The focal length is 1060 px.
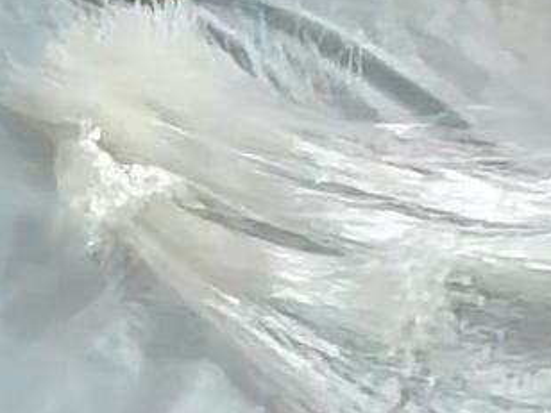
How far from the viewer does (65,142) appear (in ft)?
1.879

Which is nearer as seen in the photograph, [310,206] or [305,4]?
[310,206]

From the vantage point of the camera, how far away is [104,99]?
2.056ft

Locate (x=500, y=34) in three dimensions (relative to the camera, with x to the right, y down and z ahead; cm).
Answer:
(15.7, -12.1, 77.0)

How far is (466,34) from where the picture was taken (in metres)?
0.766

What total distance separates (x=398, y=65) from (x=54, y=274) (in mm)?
296

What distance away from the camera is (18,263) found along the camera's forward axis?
22.06 inches

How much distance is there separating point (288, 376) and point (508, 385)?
0.104m

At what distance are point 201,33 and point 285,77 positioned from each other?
7.7 cm

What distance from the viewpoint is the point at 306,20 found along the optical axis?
770mm

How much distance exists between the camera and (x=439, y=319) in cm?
51.4

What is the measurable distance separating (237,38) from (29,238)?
0.788 feet

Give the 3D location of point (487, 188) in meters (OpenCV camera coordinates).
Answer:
(0.116, -0.010, 0.601)

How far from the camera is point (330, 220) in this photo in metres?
0.568

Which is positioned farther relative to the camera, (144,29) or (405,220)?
(144,29)

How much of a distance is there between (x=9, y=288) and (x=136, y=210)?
78 mm

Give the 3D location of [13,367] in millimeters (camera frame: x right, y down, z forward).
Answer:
(-127, 79, 509)

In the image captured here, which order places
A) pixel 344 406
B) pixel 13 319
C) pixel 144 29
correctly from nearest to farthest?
pixel 344 406 → pixel 13 319 → pixel 144 29

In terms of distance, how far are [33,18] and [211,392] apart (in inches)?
14.66

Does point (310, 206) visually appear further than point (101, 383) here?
Yes

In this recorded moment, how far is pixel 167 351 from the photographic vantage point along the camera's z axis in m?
0.515

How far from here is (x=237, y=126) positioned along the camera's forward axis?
63.5 cm

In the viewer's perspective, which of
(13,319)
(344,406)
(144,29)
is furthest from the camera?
(144,29)
